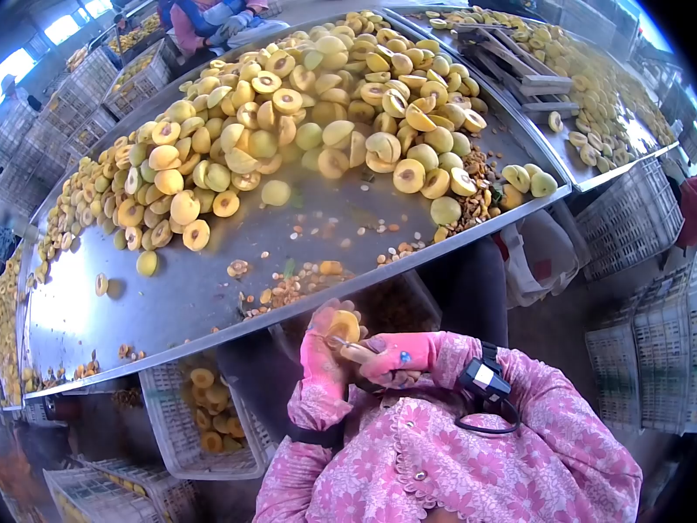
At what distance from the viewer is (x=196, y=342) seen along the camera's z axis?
41.6cm

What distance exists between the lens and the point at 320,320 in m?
0.356

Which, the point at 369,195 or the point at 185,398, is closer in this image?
the point at 369,195

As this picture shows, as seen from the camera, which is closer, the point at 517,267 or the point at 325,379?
the point at 325,379

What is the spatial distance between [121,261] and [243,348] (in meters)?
0.496

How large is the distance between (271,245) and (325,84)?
0.413m

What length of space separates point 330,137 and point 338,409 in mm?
503

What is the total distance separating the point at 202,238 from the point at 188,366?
21.31 inches

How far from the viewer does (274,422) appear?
0.416 metres

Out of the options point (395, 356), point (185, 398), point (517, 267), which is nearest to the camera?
point (395, 356)

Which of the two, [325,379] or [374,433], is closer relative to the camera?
[374,433]

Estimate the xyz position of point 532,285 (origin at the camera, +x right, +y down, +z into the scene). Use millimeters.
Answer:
(439, 53, 524)

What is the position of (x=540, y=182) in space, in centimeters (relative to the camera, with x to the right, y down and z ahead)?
(42.2, -17.3, 45.2)

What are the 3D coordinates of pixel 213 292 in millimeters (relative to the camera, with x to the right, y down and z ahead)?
(-278, 64, 501)

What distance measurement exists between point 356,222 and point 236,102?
386 mm

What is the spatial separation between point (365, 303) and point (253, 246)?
292 millimetres

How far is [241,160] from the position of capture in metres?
0.490

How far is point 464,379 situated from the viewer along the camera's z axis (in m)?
0.281

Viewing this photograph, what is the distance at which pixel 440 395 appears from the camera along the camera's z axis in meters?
0.343

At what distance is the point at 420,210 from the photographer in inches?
20.04

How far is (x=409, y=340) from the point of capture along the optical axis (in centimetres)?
33.5

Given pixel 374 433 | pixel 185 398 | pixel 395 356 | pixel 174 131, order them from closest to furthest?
1. pixel 374 433
2. pixel 395 356
3. pixel 174 131
4. pixel 185 398

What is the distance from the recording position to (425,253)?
0.431 meters
